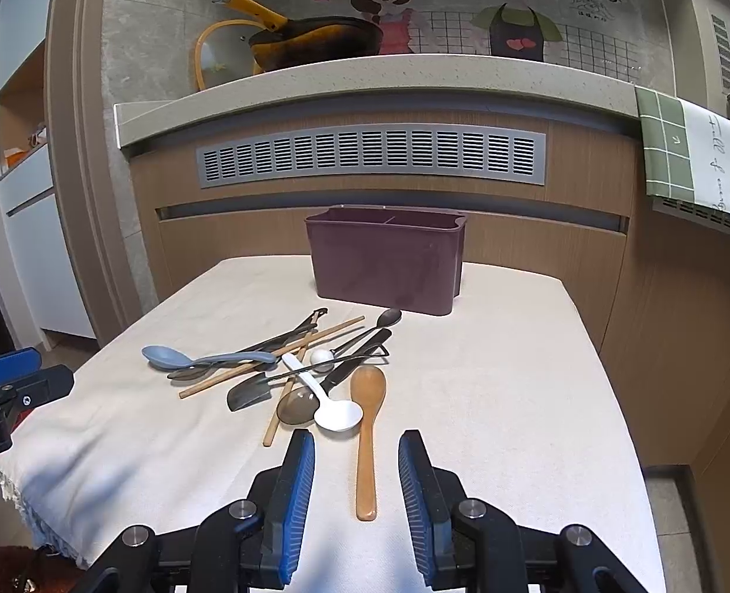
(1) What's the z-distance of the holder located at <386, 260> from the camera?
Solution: 408 millimeters
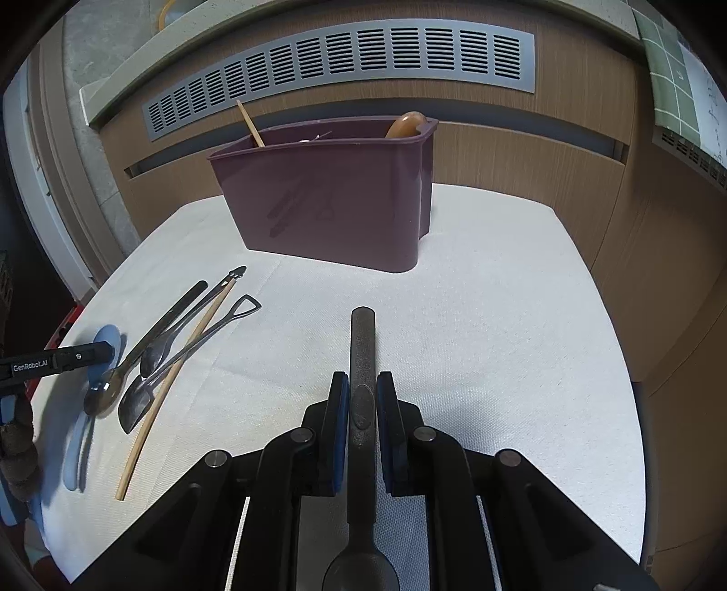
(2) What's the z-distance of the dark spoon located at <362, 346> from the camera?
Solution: 151 millimeters
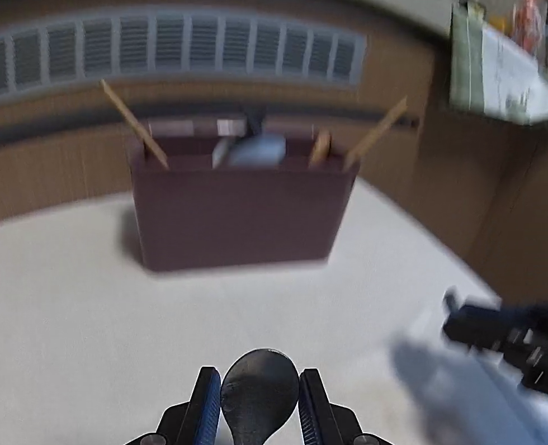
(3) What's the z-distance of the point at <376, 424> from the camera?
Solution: 193 millimeters
